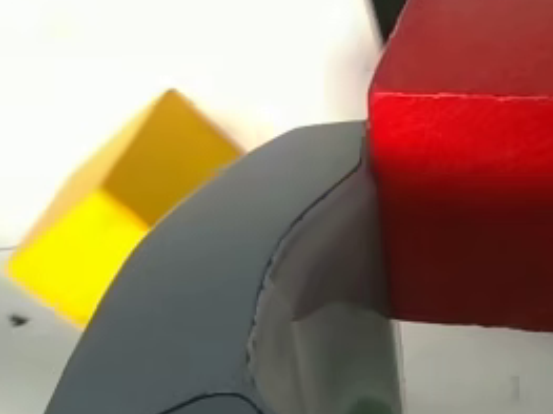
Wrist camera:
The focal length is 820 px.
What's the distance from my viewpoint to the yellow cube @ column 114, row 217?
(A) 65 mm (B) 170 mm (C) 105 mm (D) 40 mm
(B)

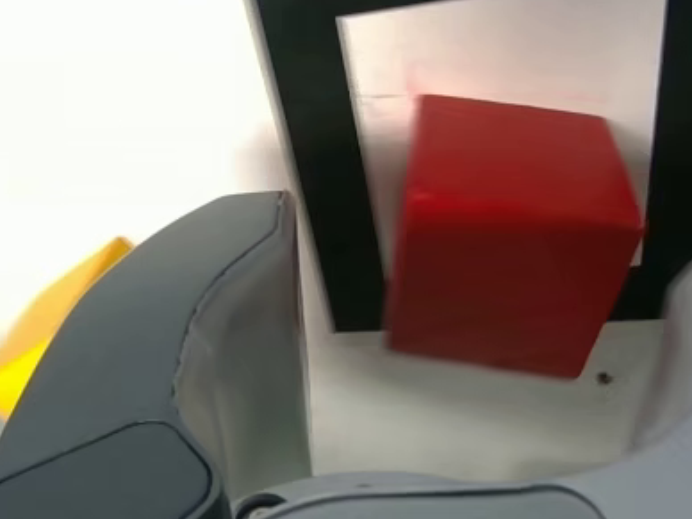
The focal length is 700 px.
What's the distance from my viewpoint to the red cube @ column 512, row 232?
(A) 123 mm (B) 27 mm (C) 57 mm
(A)

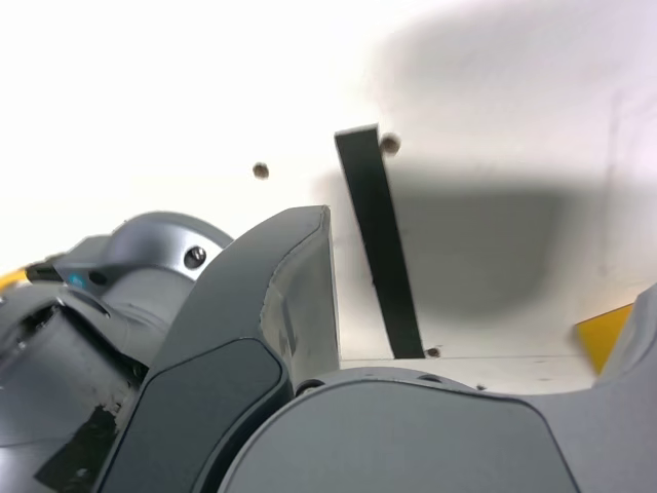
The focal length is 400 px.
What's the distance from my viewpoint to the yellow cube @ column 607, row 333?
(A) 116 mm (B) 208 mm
(B)

